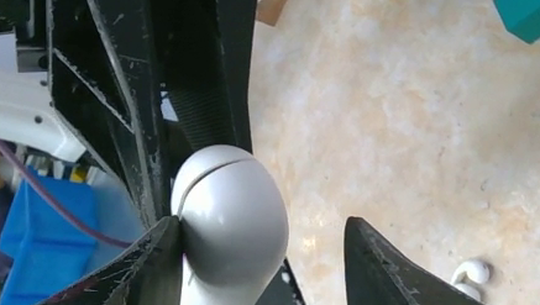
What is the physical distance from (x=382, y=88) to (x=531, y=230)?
159 millimetres

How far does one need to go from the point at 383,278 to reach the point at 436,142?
26.7cm

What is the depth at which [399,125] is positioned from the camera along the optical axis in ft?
1.244

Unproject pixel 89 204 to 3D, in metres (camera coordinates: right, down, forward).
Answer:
(-0.312, 0.090, 0.931)

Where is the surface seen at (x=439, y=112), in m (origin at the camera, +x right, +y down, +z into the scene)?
(0.112, -0.026, 0.351)

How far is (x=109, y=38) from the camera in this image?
14.9 cm

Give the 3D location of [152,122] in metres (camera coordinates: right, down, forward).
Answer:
(-0.033, -0.008, 0.153)

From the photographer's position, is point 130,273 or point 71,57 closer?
point 130,273

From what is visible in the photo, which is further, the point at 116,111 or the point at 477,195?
the point at 477,195

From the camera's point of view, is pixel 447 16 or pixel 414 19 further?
pixel 414 19

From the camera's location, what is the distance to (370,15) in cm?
42.8

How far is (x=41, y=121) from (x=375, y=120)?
0.292 meters

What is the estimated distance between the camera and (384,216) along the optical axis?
0.375m

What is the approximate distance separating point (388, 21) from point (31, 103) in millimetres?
311

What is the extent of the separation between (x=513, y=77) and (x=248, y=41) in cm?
20.5

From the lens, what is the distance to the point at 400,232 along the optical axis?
1.178ft

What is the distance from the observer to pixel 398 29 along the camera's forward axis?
1.305ft

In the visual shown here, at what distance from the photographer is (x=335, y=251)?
16.17 inches

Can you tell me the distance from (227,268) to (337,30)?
0.351 metres

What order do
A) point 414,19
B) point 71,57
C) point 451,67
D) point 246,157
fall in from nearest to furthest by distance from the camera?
point 246,157 → point 71,57 → point 451,67 → point 414,19

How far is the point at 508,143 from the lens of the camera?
304 millimetres

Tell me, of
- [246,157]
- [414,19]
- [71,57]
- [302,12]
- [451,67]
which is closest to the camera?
[246,157]

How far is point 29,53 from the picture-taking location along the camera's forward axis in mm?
191
